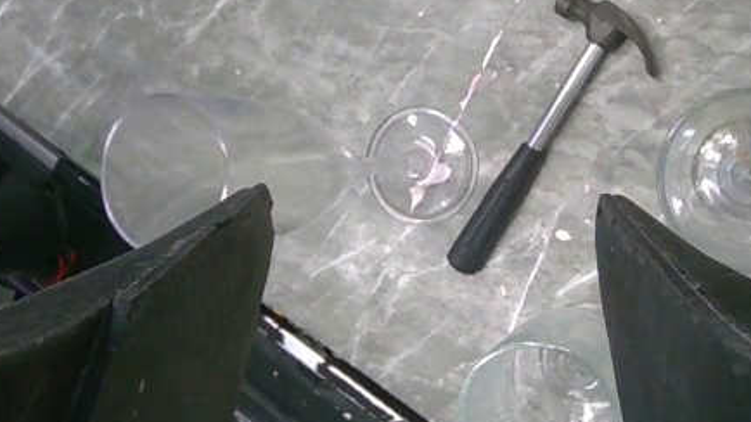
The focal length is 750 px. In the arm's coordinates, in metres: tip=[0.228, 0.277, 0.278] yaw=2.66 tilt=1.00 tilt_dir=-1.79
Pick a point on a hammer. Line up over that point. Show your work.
Hammer: pixel (599, 16)
Where the gripper would land: (642, 185)
Offset right in the image ≈ -0.016 m
Offset up in the image ≈ 0.087 m
Image right, in the arm's axes = (cos(yaw), sin(yaw)) = (cos(2.66), sin(2.66)) = (-0.886, 0.463)
Image up, in the arm's axes = (-sin(yaw), cos(yaw)) = (-0.463, -0.886)
Move = offset right * image right + offset up * image up = -0.016 * (-0.886, 0.463) + 0.087 * (-0.463, -0.886) = (-0.026, -0.084) m
Target = tip + move = (0.228, 0.277) + (-0.026, -0.084) = (0.202, 0.193) m
Length of the move = sqrt((-0.026)^2 + (-0.084)^2) = 0.088 m
Lined up already (within 0.02 m)? 0.088 >= 0.02, so no
